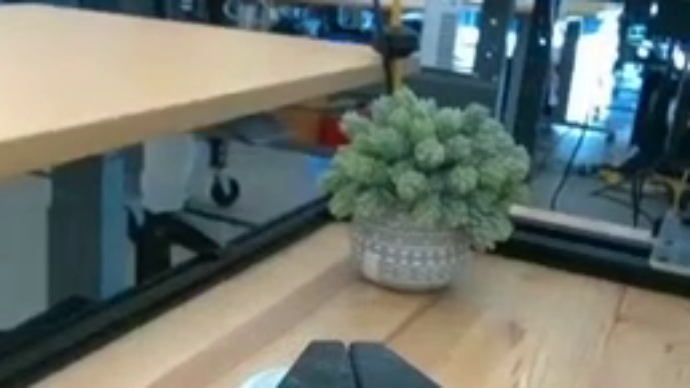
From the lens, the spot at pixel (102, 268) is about 47.7in away.
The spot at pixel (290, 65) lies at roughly 40.8in from the camera.
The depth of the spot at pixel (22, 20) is 50.8in.
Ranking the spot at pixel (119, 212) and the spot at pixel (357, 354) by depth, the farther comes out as the spot at pixel (119, 212).
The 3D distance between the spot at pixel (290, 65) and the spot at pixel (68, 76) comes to 11.8in.
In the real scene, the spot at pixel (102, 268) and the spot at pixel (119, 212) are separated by 3.3in, point to point.
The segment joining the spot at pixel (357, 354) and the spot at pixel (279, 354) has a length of 18.1in.
